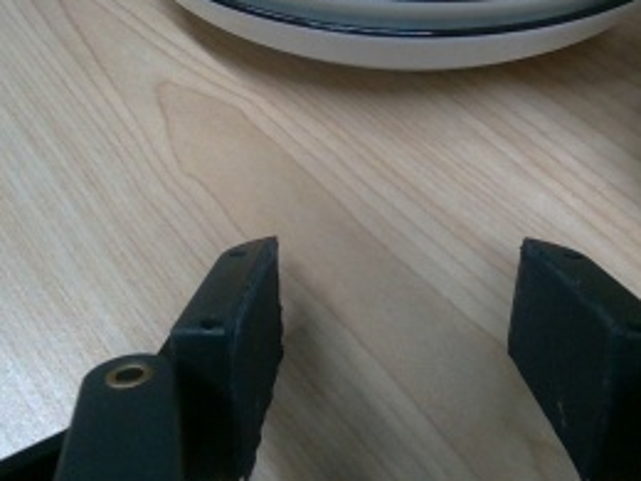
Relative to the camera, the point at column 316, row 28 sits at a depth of 11.1 centimeters.
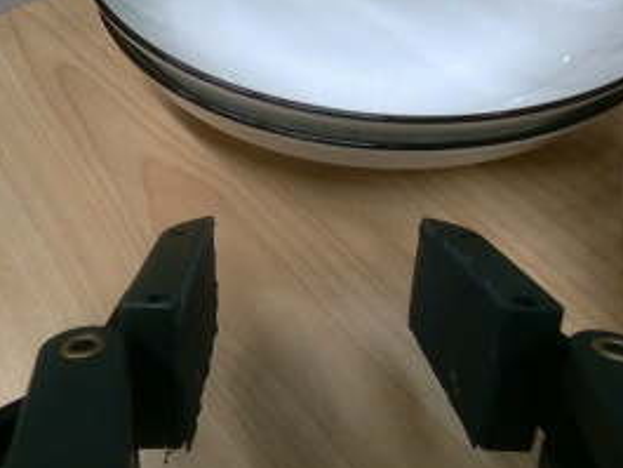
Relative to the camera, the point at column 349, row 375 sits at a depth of 11.7 centimeters.
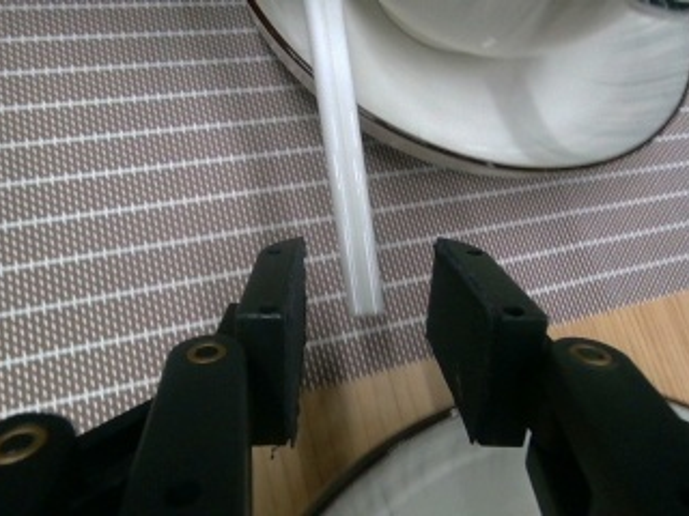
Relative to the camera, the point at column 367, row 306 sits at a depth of 11.7 centimeters.
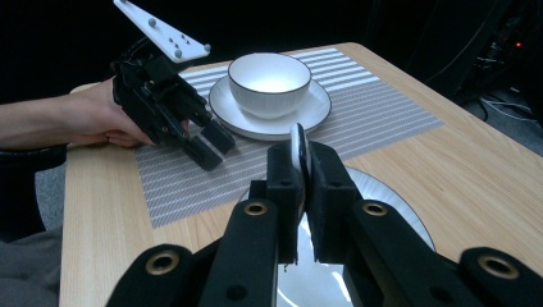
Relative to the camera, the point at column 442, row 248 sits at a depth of 28.4 centimeters.
